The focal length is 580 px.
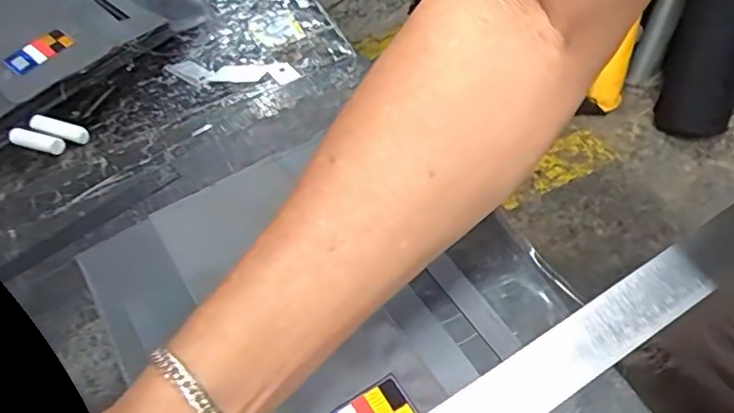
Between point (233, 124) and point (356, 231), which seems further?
point (233, 124)

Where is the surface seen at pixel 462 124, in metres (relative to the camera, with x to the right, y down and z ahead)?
(0.038, -0.033, 0.229)

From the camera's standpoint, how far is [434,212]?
0.770ft

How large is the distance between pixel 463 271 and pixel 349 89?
0.528ft

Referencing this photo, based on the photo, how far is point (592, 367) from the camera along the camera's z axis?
277mm

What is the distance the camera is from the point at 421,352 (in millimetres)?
291

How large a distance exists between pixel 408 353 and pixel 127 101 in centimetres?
30.3

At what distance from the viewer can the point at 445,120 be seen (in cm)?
22.7

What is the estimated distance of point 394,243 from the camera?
0.23 meters

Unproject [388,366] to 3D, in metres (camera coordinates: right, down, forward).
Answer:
(0.011, 0.080, 0.286)

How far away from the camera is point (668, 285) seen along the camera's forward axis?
29.9 centimetres

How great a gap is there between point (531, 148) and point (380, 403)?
139 millimetres

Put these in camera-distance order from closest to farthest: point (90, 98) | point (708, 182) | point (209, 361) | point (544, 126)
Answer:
point (209, 361), point (544, 126), point (90, 98), point (708, 182)

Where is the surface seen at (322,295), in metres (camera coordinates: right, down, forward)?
(-0.017, 0.035, 0.226)

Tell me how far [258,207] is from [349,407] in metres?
0.14

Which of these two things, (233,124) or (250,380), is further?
(233,124)

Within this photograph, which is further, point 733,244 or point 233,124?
point 233,124

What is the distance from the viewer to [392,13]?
5.955 ft

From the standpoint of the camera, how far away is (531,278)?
309mm

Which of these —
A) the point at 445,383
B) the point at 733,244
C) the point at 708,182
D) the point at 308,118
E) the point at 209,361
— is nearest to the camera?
the point at 209,361

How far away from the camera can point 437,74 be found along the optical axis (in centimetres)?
23.1

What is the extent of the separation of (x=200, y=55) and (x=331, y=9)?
4.286ft
